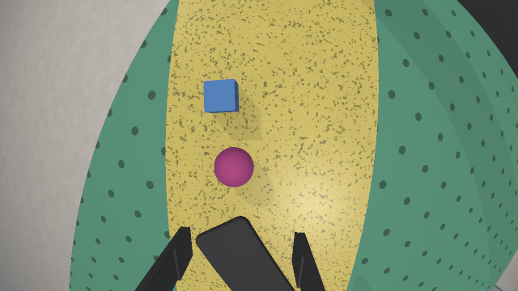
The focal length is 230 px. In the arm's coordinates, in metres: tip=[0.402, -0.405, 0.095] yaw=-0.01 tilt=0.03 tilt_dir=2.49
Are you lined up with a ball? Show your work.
Ball: pixel (233, 166)
Where the gripper would land: (253, 191)
Error right in the image: about -0.016 m
Error up in the image: about 0.034 m
Image right, in the arm's axes = (cos(yaw), sin(yaw)) = (cos(-0.01), sin(-0.01)) = (1.000, -0.010)
Image up, in the arm's axes = (-sin(yaw), cos(yaw)) = (0.010, 1.000)
Move = error right * image right + error up * image up = -0.016 * (1.000, -0.010) + 0.034 * (0.010, 1.000) = (-0.016, 0.034) m
Goal = tip + move = (0.402, -0.405) + (-0.016, 0.034) = (0.386, -0.371) m
Distance to move = sqrt((-0.016)^2 + 0.034^2) = 0.038 m
Lined up (within 0.02 m)? 0.038 >= 0.02, so no
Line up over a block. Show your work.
Block: pixel (221, 96)
Where the gripper would land: (253, 191)
Error right in the image: about -0.031 m
Error up in the image: about 0.098 m
Image right, in the arm's axes = (cos(yaw), sin(yaw)) = (cos(-0.01), sin(-0.01)) = (1.000, -0.010)
Image up, in the arm's axes = (-sin(yaw), cos(yaw)) = (0.010, 1.000)
Move = error right * image right + error up * image up = -0.031 * (1.000, -0.010) + 0.098 * (0.010, 1.000) = (-0.030, 0.098) m
Goal = tip + move = (0.402, -0.405) + (-0.030, 0.098) = (0.372, -0.307) m
Distance to move = sqrt((-0.030)^2 + 0.098^2) = 0.102 m
Lined up already (within 0.02 m)? 0.102 >= 0.02, so no
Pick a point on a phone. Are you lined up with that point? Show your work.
Phone: pixel (241, 257)
Where the gripper would land: (253, 191)
Error right in the image: about -0.011 m
Error up in the image: about -0.083 m
Image right, in the arm's axes = (cos(yaw), sin(yaw)) = (cos(-0.01), sin(-0.01)) = (1.000, -0.010)
Image up, in the arm's axes = (-sin(yaw), cos(yaw)) = (0.010, 1.000)
Move = error right * image right + error up * image up = -0.011 * (1.000, -0.010) + (-0.083) * (0.010, 1.000) = (-0.012, -0.083) m
Goal = tip + move = (0.402, -0.405) + (-0.012, -0.083) = (0.390, -0.488) m
Distance to move = sqrt((-0.012)^2 + (-0.083)^2) = 0.084 m
Lined up (within 0.02 m)? 0.084 >= 0.02, so no
